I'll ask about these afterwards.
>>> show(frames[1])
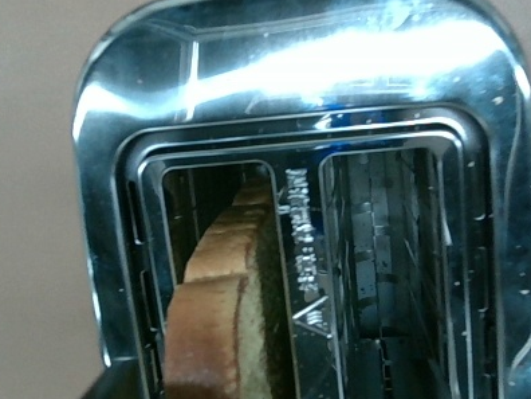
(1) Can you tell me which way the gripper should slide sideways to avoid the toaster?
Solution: left
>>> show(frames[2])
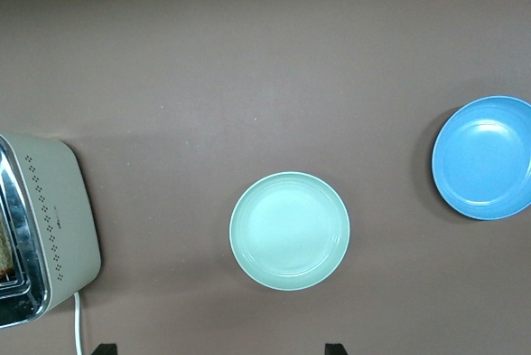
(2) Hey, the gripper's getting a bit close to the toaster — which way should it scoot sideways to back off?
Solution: right
